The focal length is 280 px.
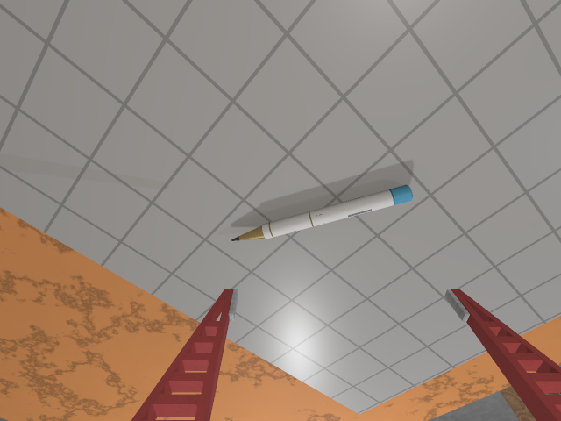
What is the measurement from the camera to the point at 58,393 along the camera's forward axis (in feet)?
0.986

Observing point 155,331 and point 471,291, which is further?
point 155,331

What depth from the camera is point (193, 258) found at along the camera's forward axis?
0.211 meters

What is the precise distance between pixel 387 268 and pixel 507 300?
11.2 centimetres

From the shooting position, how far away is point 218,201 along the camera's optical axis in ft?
0.617

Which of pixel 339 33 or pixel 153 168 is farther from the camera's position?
pixel 153 168

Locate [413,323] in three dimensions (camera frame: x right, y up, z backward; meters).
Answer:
(0.117, -0.099, -0.244)

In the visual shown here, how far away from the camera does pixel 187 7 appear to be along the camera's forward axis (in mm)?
137

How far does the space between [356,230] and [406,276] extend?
6.3 centimetres

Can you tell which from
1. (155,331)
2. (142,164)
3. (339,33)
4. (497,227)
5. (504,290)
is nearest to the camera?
(339,33)

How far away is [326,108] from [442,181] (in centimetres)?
9.1

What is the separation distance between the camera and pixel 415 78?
15.2 cm

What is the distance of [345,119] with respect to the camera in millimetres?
162

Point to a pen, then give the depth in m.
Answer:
(330, 213), 0.180 m

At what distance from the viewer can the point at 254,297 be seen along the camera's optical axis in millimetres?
230

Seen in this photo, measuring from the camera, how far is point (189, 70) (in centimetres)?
15.1

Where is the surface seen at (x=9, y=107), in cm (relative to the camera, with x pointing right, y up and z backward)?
(-15.8, 6.0, -16.0)

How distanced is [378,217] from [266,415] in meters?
0.278
